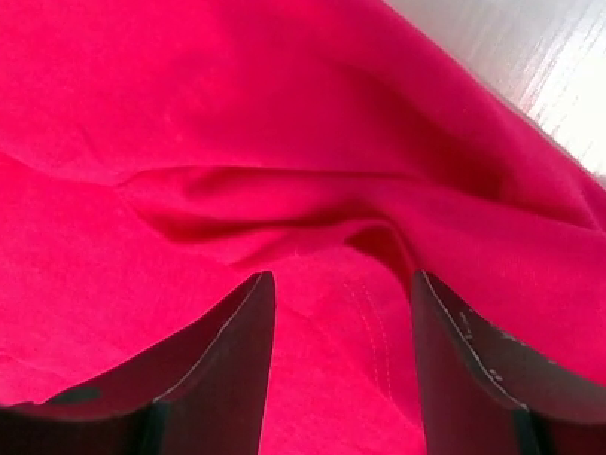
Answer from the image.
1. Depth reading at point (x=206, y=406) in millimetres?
roughly 84 millimeters
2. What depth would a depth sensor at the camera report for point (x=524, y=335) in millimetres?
roughly 175 millimeters
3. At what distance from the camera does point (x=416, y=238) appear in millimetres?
roughly 174 millimeters
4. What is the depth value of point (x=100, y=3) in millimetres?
roughly 182 millimeters
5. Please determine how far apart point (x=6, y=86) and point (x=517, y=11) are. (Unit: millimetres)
roughly 164 millimeters
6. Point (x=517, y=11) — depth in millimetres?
roughly 168 millimeters
